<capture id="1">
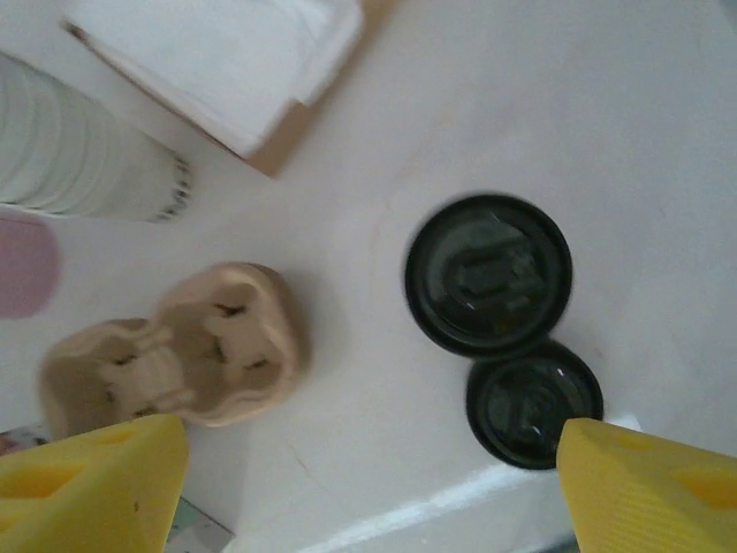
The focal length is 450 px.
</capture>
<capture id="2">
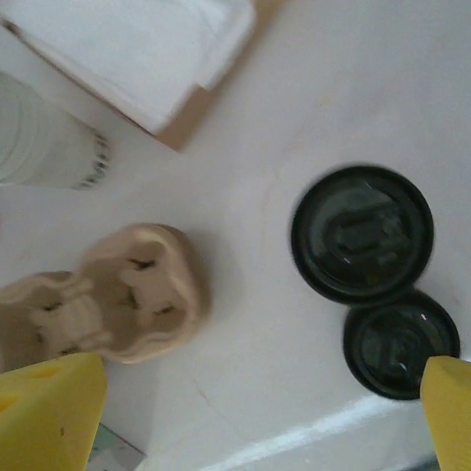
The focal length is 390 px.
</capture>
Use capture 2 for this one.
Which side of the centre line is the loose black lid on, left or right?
right

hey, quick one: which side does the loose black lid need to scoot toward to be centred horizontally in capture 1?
left

